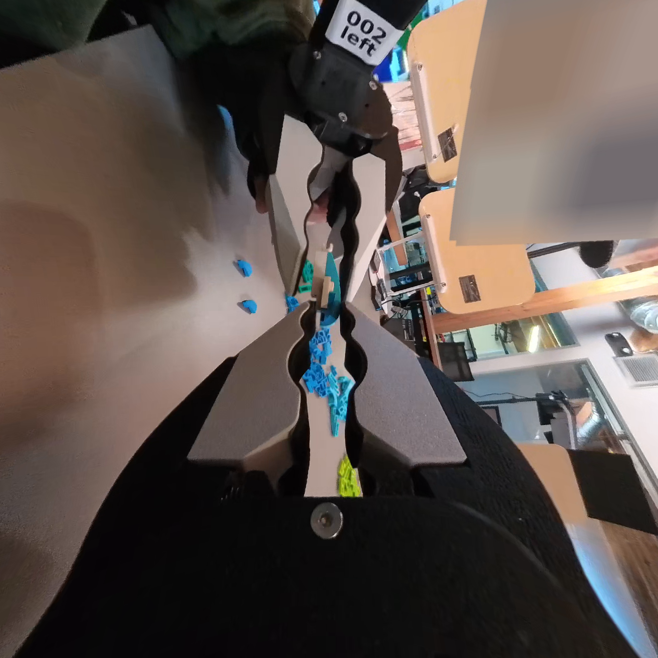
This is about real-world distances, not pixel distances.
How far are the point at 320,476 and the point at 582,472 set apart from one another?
1.60 meters

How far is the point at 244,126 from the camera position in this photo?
0.690 feet

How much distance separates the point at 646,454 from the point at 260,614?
439.5cm

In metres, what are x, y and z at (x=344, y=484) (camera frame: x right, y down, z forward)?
(0.018, 0.175, 0.312)

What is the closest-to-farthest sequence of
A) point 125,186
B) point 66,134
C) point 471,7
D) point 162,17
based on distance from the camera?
1. point 66,134
2. point 125,186
3. point 162,17
4. point 471,7

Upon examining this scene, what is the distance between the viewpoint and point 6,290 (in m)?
0.10

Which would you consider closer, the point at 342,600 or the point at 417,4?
the point at 342,600

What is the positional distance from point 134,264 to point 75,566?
13.6cm

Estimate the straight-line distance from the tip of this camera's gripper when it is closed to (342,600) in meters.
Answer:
0.12

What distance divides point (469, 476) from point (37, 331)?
152mm

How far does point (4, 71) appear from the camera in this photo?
0.11 m

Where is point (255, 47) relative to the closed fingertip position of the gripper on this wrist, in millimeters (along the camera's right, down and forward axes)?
(-51, -182, 39)

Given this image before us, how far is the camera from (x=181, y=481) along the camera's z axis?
0.06 m

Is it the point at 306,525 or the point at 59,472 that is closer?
the point at 306,525

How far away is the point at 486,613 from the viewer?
0.131 feet

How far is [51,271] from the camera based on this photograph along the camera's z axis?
0.369ft

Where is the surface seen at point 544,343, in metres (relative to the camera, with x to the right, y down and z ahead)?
(3.143, 0.217, 4.023)

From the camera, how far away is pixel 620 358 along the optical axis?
10.719 feet

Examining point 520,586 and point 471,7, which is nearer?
point 520,586

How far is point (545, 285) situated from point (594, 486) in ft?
13.14

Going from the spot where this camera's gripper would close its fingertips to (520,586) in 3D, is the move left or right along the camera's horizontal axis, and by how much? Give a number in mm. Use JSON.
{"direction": "right", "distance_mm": 30}

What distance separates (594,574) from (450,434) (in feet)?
13.63

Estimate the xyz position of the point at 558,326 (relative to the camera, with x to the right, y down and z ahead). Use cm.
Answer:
(323.8, -3.1, 389.6)

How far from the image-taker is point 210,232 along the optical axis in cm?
20.3

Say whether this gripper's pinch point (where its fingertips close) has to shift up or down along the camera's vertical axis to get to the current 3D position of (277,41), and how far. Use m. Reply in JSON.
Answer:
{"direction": "up", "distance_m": 0.185}

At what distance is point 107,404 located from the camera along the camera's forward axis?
0.12m

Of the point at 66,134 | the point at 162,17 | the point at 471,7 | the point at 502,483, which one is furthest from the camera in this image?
the point at 471,7
